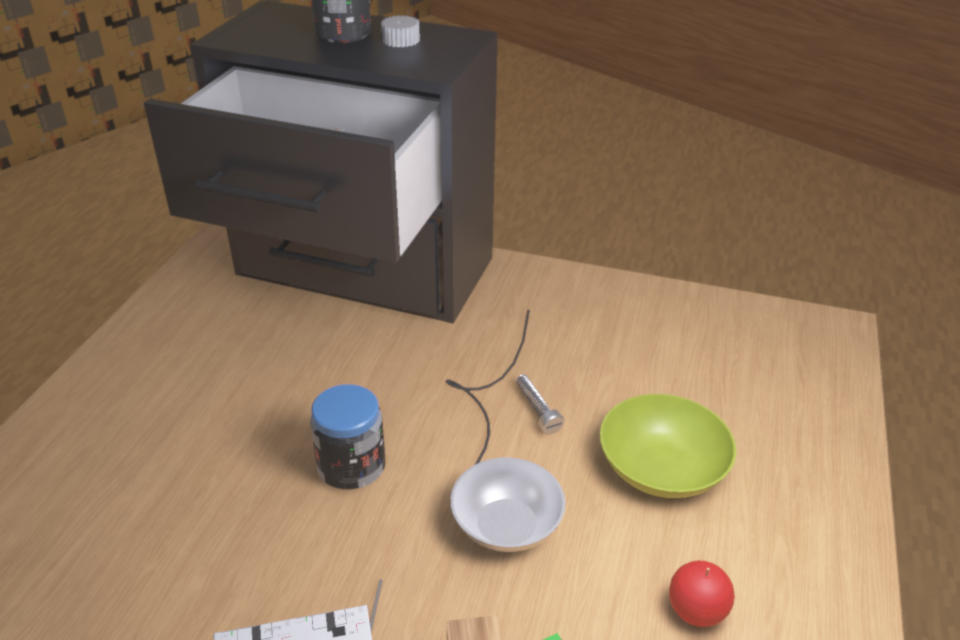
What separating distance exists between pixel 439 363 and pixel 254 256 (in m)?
0.322

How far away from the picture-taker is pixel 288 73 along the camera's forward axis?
1.289 metres

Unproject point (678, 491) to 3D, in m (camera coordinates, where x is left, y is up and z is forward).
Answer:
(-0.211, -0.182, 0.947)

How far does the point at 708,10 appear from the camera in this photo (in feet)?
10.352

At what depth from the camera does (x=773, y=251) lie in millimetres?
2603

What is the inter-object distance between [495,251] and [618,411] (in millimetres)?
417

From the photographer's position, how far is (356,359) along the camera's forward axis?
117.8cm

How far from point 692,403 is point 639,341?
176mm

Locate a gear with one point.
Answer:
[400, 31]

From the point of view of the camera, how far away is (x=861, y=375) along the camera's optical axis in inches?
45.82

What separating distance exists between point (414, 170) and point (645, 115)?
2.442m

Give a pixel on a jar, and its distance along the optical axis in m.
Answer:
[348,436], 0.949 m

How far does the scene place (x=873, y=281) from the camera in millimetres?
2491

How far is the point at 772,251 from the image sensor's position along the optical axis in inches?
102.47

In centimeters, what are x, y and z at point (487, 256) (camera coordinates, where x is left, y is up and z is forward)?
(-1.1, 9.5, 133.6)

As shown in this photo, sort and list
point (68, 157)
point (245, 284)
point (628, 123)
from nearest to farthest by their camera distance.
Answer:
1. point (245, 284)
2. point (68, 157)
3. point (628, 123)

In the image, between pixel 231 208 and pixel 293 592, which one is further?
pixel 231 208

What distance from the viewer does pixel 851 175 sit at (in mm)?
2962
